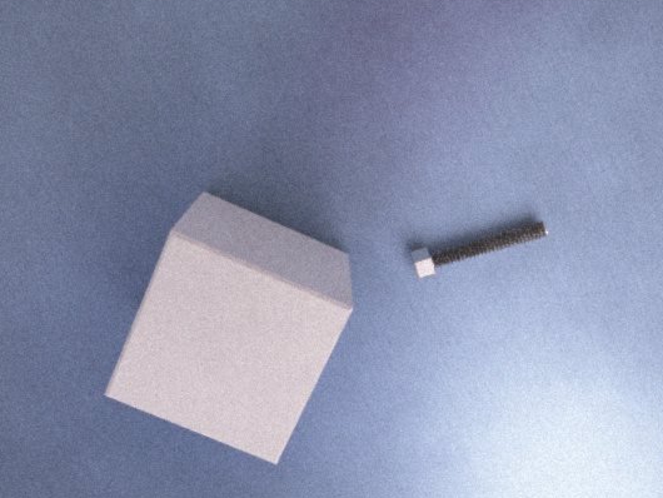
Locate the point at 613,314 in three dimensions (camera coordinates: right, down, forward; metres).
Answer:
(0.100, 0.023, 0.254)

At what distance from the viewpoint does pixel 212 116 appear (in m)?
0.234

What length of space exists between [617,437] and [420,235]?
4.28 inches

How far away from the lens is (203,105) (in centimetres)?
23.3

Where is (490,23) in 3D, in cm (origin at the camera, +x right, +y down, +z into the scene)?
(5.1, -7.2, 22.7)

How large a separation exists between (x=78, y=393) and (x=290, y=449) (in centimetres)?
8.3

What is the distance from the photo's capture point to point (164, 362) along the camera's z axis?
0.200m

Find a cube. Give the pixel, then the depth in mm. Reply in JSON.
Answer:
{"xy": [234, 327], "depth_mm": 197}

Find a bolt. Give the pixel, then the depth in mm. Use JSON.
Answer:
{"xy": [474, 248], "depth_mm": 240}

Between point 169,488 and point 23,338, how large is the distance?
0.080 meters

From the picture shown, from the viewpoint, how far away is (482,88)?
23.2 cm

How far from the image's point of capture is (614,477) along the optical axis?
0.273 metres

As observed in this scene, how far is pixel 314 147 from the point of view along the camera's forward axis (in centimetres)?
23.7

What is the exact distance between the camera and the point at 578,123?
236mm

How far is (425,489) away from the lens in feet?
0.899
